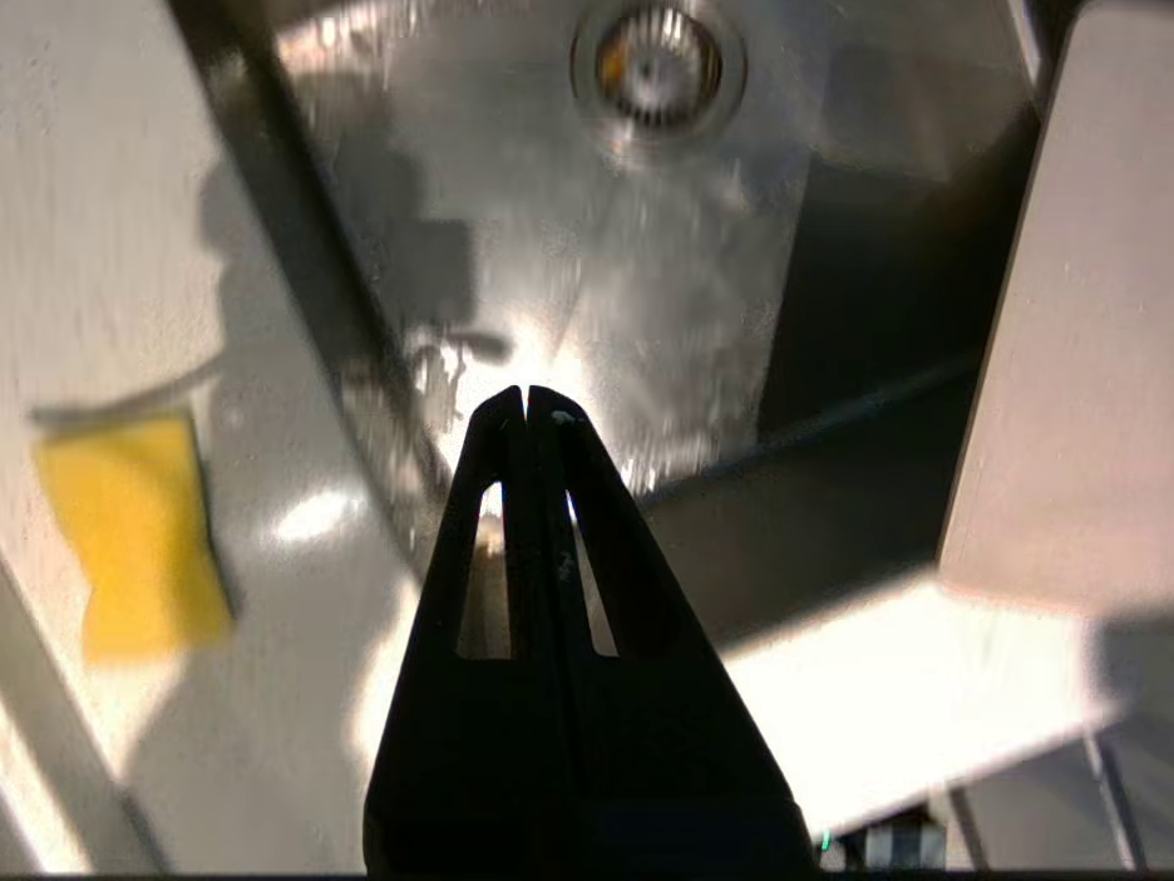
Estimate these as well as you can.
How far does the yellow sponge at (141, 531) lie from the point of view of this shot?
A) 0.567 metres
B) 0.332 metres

B)

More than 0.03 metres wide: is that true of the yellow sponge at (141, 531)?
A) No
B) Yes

B)

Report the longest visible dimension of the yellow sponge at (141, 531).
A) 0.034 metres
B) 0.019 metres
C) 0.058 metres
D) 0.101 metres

D)

